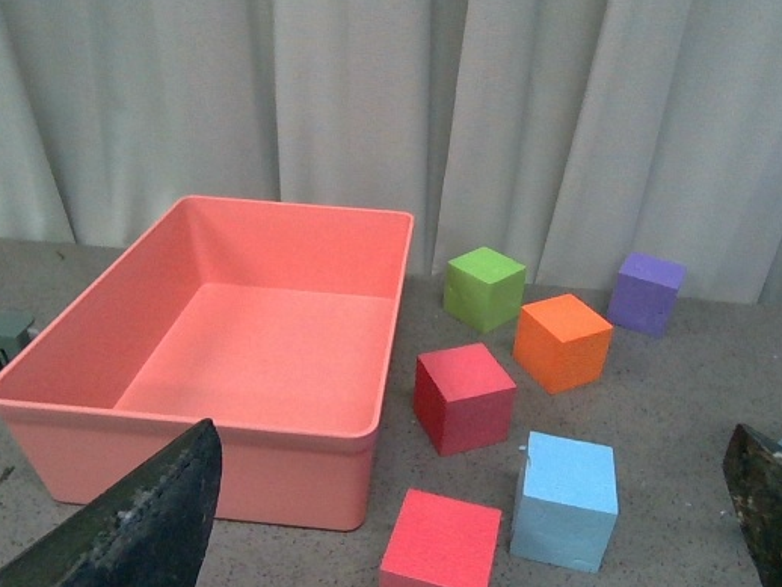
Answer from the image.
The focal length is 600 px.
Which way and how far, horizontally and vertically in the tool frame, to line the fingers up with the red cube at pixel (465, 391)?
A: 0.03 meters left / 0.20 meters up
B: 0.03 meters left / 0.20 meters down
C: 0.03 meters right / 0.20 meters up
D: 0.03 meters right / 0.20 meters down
D
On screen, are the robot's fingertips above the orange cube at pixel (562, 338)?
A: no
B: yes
A
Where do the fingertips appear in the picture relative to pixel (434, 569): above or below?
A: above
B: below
A
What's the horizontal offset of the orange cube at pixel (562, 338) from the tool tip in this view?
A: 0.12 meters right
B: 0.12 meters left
A
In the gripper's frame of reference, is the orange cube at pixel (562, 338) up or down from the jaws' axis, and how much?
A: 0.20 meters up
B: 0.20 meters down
B
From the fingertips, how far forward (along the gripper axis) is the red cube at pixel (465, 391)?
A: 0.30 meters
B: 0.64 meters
A
